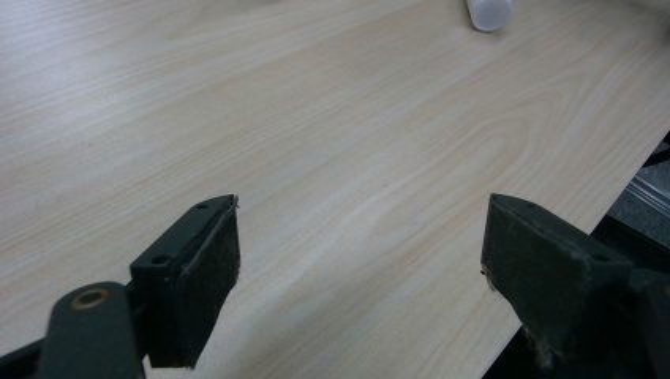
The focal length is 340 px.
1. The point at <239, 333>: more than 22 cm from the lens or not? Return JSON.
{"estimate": false}
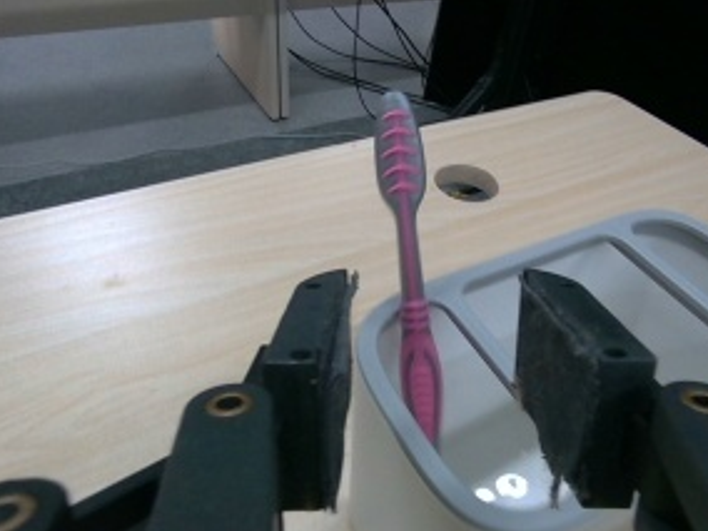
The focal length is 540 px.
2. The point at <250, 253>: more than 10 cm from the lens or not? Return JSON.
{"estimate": true}
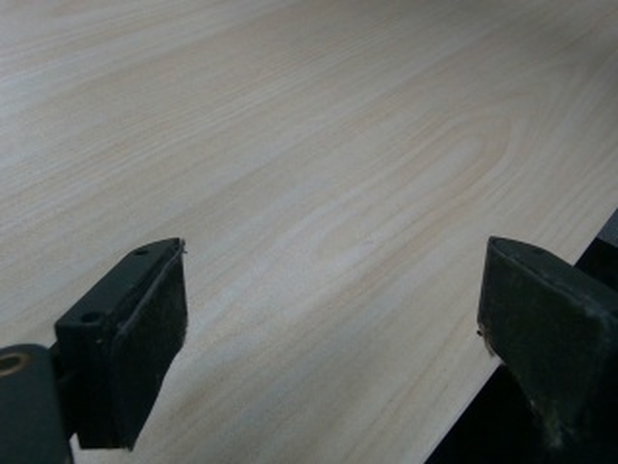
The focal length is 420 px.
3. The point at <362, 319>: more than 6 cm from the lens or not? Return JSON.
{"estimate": true}
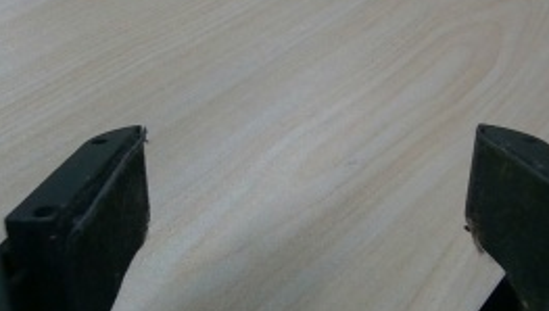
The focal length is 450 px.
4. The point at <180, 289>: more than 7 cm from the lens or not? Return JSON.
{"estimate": true}
